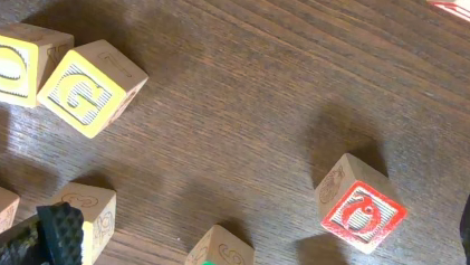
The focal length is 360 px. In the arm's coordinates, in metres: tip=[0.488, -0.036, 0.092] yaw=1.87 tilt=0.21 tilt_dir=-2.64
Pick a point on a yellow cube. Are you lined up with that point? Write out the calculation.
Yellow cube: at (18, 50)
Spot straight below the gripper: (267, 110)
Error right in the picture ≈ -0.109 m
Error up in the picture ≈ 0.034 m
Picture right, in the arm's axes = (cos(yaw), sin(yaw)) = (cos(1.87), sin(1.87)) = (-0.295, 0.956)
Picture up, in the arm's axes = (-sin(yaw), cos(yaw)) = (-0.956, -0.295)
Move = error right · picture right + error up · picture up = -0.109 · (-0.295, 0.956) + 0.034 · (-0.956, -0.295) = (0.000, -0.114) m
Goal = tip + move = (0.488, -0.036) + (0.000, -0.114) = (0.488, -0.150) m
Length of the move = √(0.000² + (-0.114)²) = 0.114 m
Lined up (within 0.02 m)? 0.114 ≥ 0.02, so no
